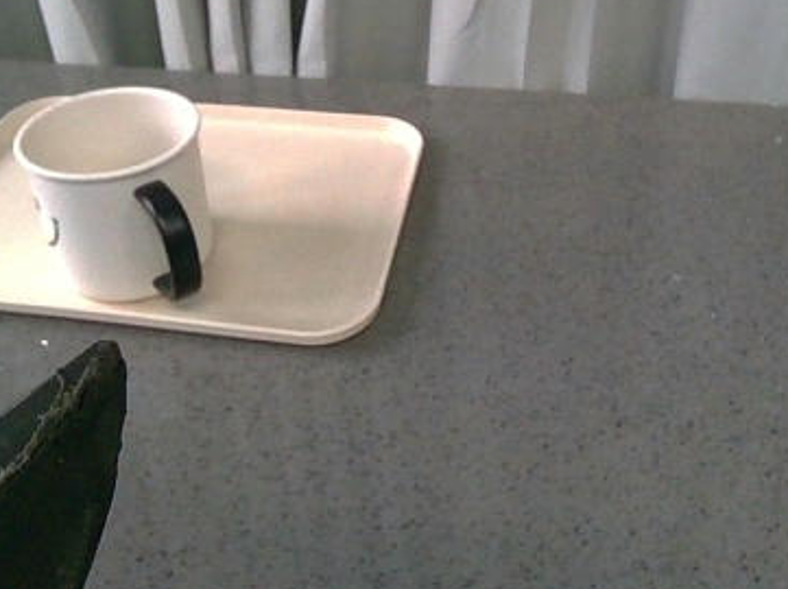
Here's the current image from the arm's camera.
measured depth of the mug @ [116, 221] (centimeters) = 43.9
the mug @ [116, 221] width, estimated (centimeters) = 8.3
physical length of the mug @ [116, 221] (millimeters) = 121
